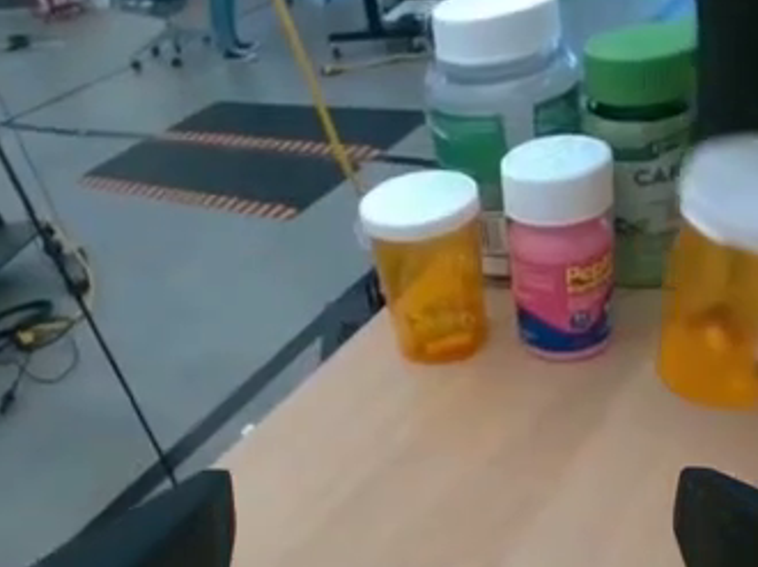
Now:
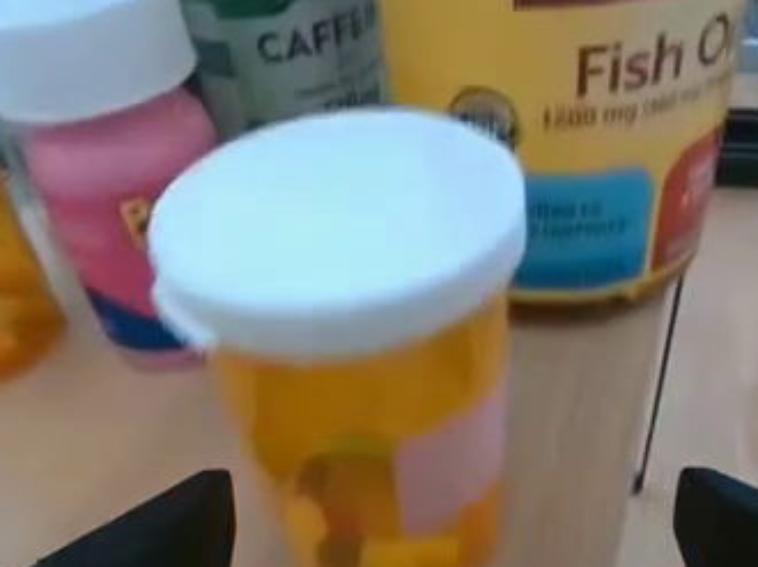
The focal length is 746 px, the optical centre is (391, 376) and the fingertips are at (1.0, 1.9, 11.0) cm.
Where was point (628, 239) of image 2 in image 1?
out of view
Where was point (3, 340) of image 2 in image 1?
[466, 336]
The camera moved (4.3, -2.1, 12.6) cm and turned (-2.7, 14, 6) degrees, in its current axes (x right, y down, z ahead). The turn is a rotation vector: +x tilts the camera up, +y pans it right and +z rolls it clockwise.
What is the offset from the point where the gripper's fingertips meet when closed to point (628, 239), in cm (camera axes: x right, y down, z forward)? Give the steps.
Match in image 1: out of view, so can't triangulate
Depth ≈ 15.0 cm
Right of the camera = (x - centre x) · depth / focal length = (628 - 391) · 15.0 / 746 = 4.8 cm
Down from the camera = (y - centre y) · depth / focal length = (239 - 376) · 15.0 / 746 = -2.8 cm
From the fingertips = (right, down, depth) - fingertips = (4.8, -2.8, 15.0) - (1.0, 1.9, 11.0) = (3.8, -4.7, 4.0) cm
Between the fingers? no
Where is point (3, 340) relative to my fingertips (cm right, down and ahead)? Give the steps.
Match in image 1: (466, 336)
Lens distortion: small
Without the rotation = (466, 336) rotated by (2.7, -14, -6) degrees = (276, 302)
Parallax in x = 276 - 3 = 273 px
Pixels from centre = 276 - 391 = -115 px
Depth = (focal length · move right - pixels from centre · move ahead) / parallax = (746 · 4.3 - (-115) · 12.6) / 273 = (3207.8 - (-1449)) / 273 = 4656.8 / 273 = 17.1 cm
Right of the camera = (x - centre x) · depth / focal length = (3 - 391) · 17.1 / 746 = -8.9 cm
Down from the camera = (y - centre y) · depth / focal length = (340 - 376) · 17.1 / 746 = -0.8 cm
From the fingertips = (right, down, depth) - fingertips = (-8.9, -0.8, 17.1) - (1.0, 1.9, 11.0) = (-9.9, -2.7, 6.1) cm
Between the fingers? no
